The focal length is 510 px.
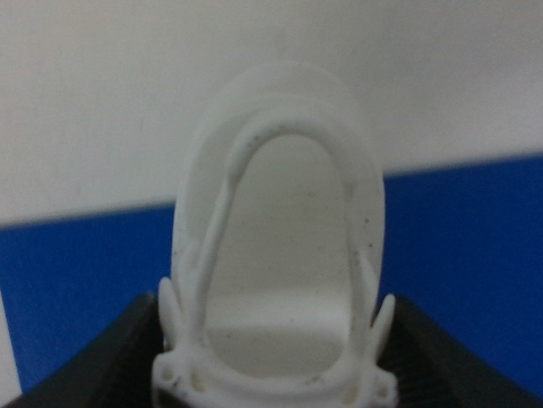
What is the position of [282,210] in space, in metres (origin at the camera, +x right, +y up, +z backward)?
(0.002, -0.001, -0.117)

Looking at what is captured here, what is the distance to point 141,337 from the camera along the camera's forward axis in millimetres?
97

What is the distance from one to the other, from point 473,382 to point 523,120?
0.352 feet

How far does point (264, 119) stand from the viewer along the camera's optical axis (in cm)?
13.9

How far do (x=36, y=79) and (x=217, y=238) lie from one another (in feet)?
0.321

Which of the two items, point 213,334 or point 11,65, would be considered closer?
point 213,334

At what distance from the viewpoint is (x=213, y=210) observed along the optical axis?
0.396 ft

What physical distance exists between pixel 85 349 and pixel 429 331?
6.5 centimetres

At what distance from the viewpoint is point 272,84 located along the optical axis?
16.5 centimetres

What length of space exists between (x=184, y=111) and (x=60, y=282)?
7.2 cm

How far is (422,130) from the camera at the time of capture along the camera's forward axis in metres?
0.166

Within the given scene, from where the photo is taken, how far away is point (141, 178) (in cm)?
16.7

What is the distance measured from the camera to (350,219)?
160mm

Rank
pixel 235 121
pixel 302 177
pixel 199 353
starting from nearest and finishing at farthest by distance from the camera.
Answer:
pixel 199 353 → pixel 302 177 → pixel 235 121

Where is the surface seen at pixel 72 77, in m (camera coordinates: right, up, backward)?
(-0.066, 0.042, -0.166)

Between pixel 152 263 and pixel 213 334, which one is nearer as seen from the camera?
pixel 213 334

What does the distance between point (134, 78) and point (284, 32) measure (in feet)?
0.168

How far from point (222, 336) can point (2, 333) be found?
0.108 metres

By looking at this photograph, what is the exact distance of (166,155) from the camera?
0.167m

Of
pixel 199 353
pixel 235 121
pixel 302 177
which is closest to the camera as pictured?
pixel 199 353

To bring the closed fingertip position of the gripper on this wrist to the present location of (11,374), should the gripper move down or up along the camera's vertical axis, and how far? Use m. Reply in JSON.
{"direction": "down", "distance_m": 0.027}

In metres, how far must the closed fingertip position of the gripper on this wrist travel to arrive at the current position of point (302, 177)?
0.040

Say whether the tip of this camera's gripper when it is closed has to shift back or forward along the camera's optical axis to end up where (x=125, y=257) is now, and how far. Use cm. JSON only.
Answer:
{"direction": "forward", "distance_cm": 5.0}

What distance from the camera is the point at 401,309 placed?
0.368ft

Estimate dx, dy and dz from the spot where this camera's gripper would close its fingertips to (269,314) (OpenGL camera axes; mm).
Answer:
(2, 9, 9)

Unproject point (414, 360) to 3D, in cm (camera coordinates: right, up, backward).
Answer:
(2.6, -2.9, -9.6)

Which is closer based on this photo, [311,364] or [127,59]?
[311,364]
